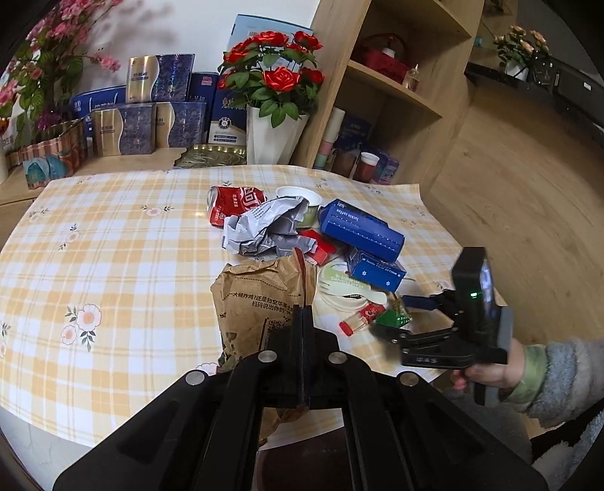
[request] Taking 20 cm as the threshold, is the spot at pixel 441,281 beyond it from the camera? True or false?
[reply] True.
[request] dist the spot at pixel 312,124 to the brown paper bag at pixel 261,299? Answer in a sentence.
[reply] The distance of the spot at pixel 312,124 from the brown paper bag at pixel 261,299 is about 58.2 cm.
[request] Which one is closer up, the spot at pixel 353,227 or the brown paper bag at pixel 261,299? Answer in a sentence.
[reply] Of the spot at pixel 353,227 and the brown paper bag at pixel 261,299, the shallower in depth is the brown paper bag at pixel 261,299.
